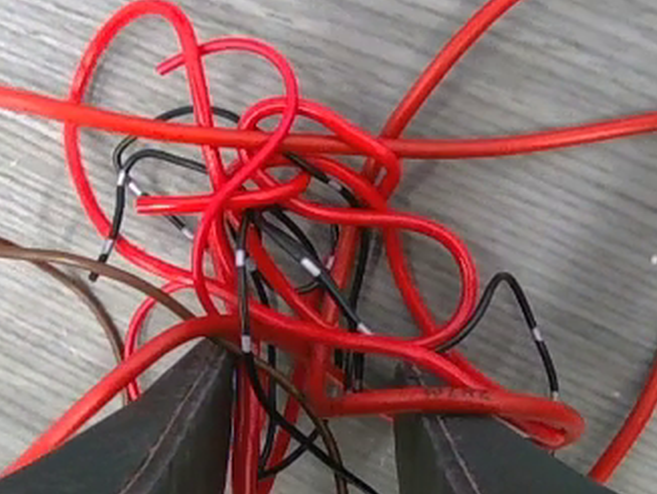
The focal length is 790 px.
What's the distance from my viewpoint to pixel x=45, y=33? 15.8 cm
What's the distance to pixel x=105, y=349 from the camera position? 16.2 cm
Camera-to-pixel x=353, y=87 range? 14.8 cm
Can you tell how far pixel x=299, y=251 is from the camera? 14.5 cm
